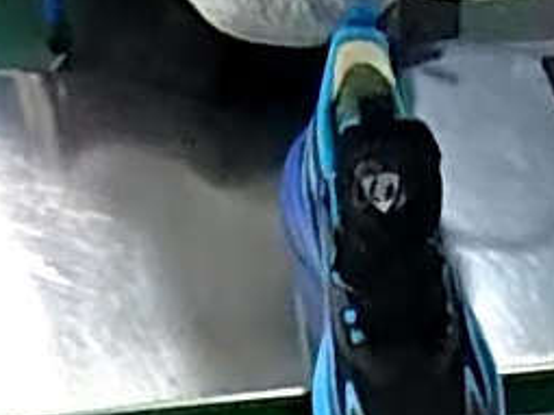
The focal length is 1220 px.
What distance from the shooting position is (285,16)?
662 millimetres

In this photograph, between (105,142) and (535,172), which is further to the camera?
(105,142)

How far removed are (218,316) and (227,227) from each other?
6.2 cm

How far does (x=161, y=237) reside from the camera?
815mm

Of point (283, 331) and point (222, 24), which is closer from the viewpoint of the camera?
point (222, 24)

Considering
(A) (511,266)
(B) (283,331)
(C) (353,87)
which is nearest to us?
(C) (353,87)

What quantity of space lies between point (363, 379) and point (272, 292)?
0.264 m

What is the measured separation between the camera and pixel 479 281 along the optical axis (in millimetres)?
707

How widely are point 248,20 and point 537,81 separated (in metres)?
0.197

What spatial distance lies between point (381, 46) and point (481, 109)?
0.142 meters

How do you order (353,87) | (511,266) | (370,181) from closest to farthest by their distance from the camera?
(370,181), (353,87), (511,266)

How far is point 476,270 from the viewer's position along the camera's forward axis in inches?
27.94

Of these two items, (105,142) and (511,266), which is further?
(105,142)

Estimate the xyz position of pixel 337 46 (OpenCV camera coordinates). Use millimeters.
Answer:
(32, -83, 630)

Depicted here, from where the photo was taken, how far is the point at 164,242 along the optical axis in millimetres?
815

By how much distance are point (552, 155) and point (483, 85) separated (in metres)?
0.064

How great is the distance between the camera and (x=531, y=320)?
68.8 centimetres

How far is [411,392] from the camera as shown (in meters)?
0.575

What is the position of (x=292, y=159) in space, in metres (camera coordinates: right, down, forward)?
(0.009, -0.027, 0.680)

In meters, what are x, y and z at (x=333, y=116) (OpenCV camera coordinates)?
(0.029, -0.047, 0.623)

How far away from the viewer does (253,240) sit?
0.841 m

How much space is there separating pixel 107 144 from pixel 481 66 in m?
0.259

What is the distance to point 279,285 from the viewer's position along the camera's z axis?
0.837 meters
